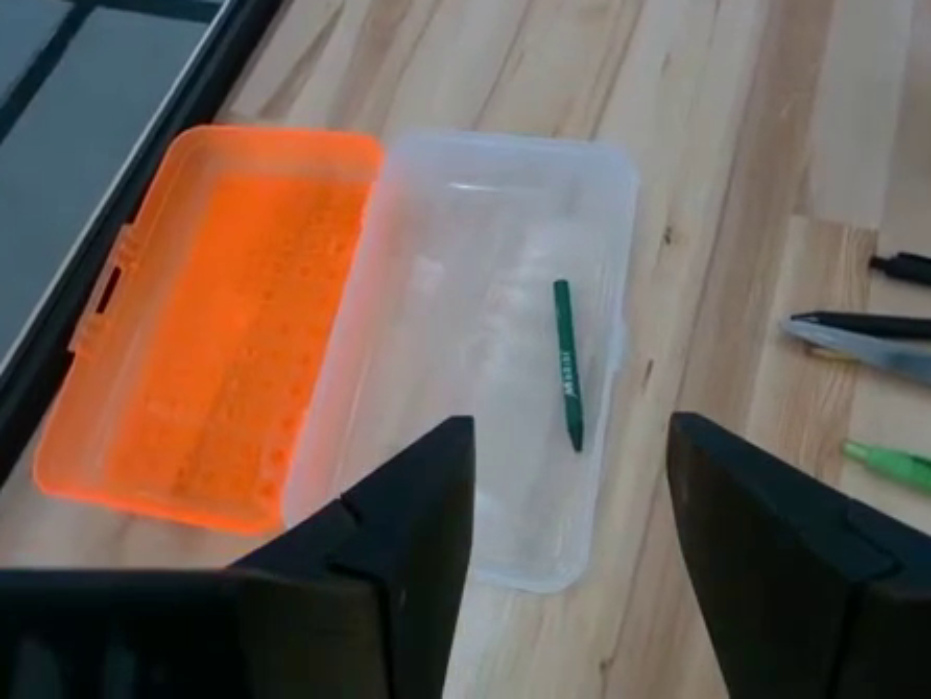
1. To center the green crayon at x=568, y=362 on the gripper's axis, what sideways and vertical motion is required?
It's 1.6 cm right and 7.1 cm down in the gripper's frame.
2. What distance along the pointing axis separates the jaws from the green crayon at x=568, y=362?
Something like 20.8 cm.
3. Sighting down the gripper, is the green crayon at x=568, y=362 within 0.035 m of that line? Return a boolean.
false
